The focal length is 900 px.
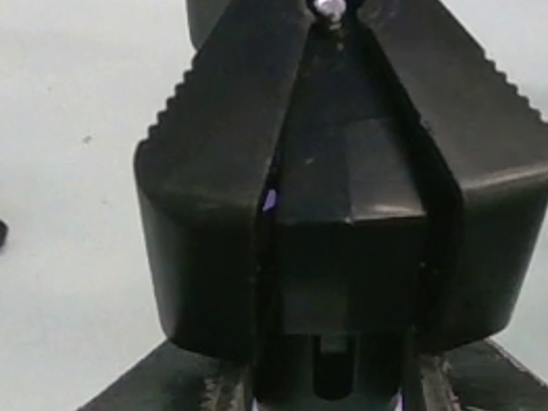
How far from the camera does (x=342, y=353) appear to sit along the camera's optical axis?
0.328 ft

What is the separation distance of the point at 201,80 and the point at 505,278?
0.035 metres

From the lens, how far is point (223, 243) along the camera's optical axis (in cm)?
8.0

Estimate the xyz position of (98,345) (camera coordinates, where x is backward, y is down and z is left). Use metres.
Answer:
(-0.356, 0.054, 0.067)

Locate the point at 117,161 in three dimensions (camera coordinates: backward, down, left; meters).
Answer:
(-0.413, -0.020, 0.070)

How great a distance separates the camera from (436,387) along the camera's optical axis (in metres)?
0.086

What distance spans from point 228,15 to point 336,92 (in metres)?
0.015

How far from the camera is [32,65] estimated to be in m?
0.450

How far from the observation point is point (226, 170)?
0.263ft

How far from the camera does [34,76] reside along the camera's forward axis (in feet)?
1.463

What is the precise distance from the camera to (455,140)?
81 mm

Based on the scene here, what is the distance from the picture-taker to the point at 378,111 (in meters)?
0.088

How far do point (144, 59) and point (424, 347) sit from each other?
38.1 centimetres

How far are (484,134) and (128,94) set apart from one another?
1.216ft

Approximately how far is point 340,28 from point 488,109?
0.021 meters

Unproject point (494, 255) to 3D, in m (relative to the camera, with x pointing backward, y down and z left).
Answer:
(-0.083, 0.005, -0.021)

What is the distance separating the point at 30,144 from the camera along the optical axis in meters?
0.418

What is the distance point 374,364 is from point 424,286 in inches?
0.56
